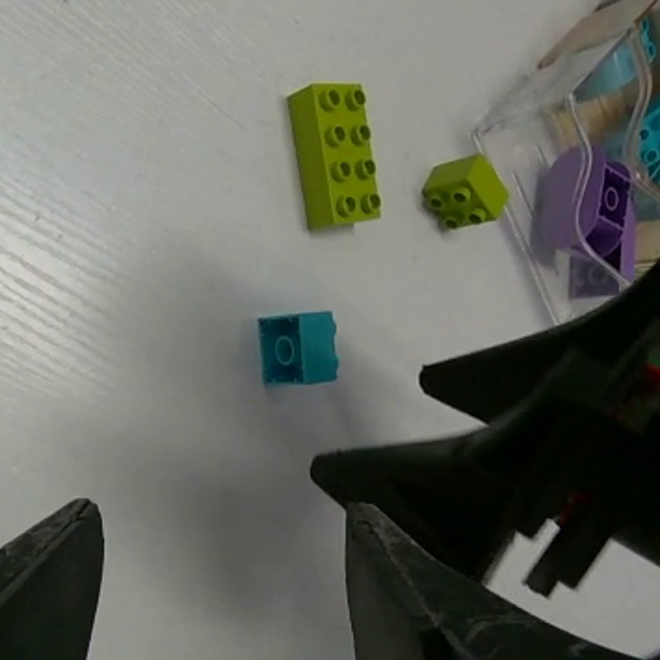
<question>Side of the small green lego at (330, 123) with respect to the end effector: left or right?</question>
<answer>Right.</answer>
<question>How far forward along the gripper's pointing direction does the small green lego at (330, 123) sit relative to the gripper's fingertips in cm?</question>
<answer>~24 centimeters.</answer>
